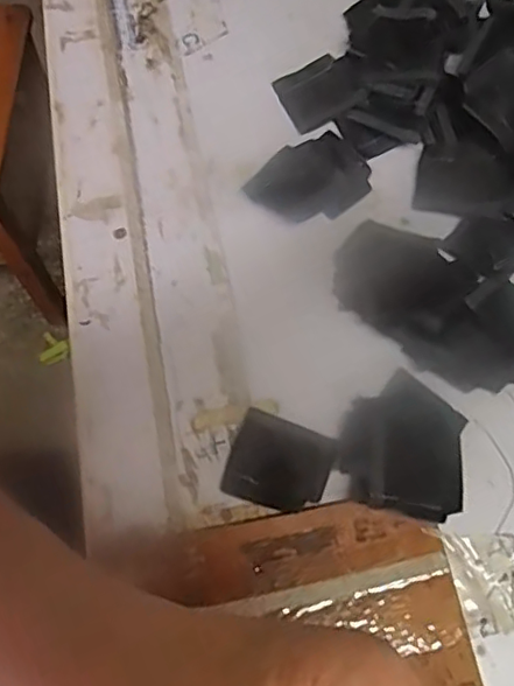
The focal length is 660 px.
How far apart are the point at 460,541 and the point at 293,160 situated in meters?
0.250

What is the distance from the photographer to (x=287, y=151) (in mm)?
431

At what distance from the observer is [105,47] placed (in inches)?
18.37

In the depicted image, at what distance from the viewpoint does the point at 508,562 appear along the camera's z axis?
14.21 inches

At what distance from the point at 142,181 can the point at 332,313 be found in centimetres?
15.4

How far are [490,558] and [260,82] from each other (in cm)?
33.4

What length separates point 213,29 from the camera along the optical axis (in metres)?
0.474

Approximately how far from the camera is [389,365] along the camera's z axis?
39.1cm

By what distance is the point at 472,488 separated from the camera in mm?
371

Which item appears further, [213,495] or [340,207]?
[340,207]

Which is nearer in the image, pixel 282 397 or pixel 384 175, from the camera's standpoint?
pixel 282 397

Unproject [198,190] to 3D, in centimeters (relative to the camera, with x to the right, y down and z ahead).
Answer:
(-3.8, -10.0, 42.6)

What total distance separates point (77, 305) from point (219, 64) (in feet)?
0.686

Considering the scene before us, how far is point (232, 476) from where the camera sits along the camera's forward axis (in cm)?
36.7

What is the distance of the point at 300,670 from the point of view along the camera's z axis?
156 mm

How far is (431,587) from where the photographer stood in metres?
0.346

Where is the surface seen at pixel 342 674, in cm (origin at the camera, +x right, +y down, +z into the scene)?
(1.9, 7.5, 15.6)

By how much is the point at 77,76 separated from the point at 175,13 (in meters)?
0.092

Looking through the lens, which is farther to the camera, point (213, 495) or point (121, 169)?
point (121, 169)

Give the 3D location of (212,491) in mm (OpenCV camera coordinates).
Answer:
(-24, 80, 365)

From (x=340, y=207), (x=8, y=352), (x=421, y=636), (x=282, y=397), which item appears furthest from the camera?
(x=8, y=352)

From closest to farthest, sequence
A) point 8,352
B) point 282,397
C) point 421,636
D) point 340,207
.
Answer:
point 421,636
point 282,397
point 340,207
point 8,352

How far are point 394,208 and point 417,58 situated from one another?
4.11 inches
